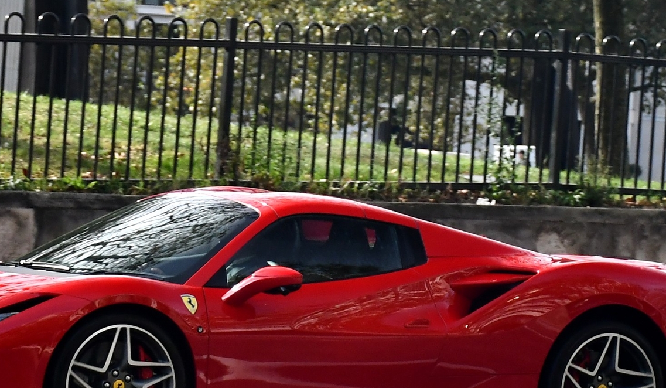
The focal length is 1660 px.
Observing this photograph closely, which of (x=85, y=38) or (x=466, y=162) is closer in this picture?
(x=85, y=38)

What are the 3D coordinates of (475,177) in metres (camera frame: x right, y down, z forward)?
(1.26, -0.15, 14.96)

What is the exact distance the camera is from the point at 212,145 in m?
14.3

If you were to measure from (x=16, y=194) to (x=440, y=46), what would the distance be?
3853 millimetres

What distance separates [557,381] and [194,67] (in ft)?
21.7

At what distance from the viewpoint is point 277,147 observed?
14.2 m

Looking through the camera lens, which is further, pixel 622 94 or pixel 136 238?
pixel 622 94

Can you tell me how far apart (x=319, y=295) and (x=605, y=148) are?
7.86m

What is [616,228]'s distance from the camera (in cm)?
1479

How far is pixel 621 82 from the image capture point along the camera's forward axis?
50.6 feet

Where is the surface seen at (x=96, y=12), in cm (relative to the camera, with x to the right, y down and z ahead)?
(-975, -751, 6818)

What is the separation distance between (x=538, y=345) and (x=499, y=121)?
20.5 feet

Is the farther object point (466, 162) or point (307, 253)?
point (466, 162)

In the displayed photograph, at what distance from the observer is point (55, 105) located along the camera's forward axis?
17770 mm

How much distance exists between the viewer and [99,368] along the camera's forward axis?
24.7 feet

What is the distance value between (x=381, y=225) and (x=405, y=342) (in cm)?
63

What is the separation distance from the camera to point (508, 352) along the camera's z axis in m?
8.60

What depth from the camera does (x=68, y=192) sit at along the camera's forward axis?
13.2 m

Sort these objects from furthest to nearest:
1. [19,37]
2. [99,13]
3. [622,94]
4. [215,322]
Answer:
[99,13] > [622,94] > [19,37] > [215,322]

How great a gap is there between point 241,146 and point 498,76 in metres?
2.38

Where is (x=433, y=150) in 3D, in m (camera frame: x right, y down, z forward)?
(0.88, -0.38, 14.81)

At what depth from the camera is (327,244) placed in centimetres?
839

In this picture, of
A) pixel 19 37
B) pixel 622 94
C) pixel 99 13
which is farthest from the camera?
pixel 99 13
